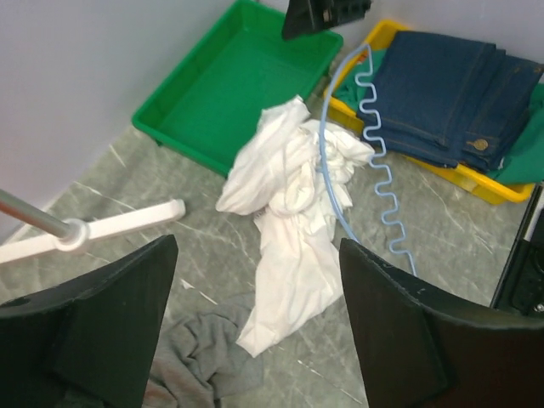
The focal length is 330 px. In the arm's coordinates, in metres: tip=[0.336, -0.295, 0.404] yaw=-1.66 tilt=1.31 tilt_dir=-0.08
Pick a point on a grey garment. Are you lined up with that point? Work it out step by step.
Grey garment: pixel (201, 367)
Going straight down, the gripper lands at: (267, 324)
Gap right in the picture ≈ -0.090 m
Gap up in the picture ≈ -0.058 m
Picture right, in the arm's axes = (cos(yaw), sin(yaw)) = (cos(-1.66), sin(-1.66)) = (-0.089, -0.996)
Picture up, in the arm's axes = (-sin(yaw), cos(yaw)) = (0.996, -0.089)
Move = gap right · picture right + gap up · picture up = -0.090 · (-0.089, -0.996) + (-0.058) · (0.996, -0.089) = (-0.050, 0.095) m
New position = tip + move = (0.336, -0.295) + (-0.050, 0.095) = (0.286, -0.200) m
Length of the move = √((-0.050)² + 0.095²) = 0.107 m
Lined up (within 0.02 m)? 0.107 ≥ 0.02, so no
